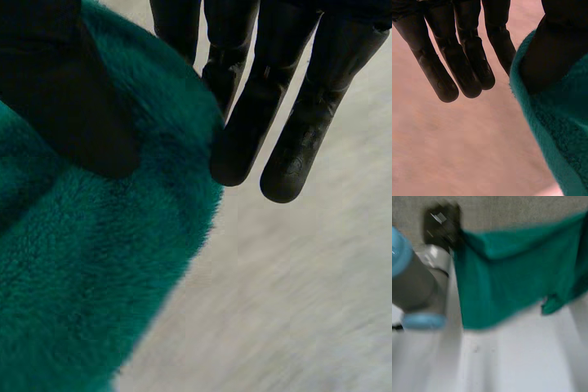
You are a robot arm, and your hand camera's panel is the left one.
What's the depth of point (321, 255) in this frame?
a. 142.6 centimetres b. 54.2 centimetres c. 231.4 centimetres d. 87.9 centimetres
b.
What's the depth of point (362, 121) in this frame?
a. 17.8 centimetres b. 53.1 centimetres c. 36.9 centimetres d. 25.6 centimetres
b.
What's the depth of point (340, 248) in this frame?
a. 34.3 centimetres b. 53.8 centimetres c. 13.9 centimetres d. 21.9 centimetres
b.
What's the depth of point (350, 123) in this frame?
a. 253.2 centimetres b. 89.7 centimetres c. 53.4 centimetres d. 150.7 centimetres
c.
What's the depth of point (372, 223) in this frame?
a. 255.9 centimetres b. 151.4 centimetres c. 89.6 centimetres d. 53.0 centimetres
d.
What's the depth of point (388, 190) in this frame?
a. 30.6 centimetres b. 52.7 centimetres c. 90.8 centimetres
b.
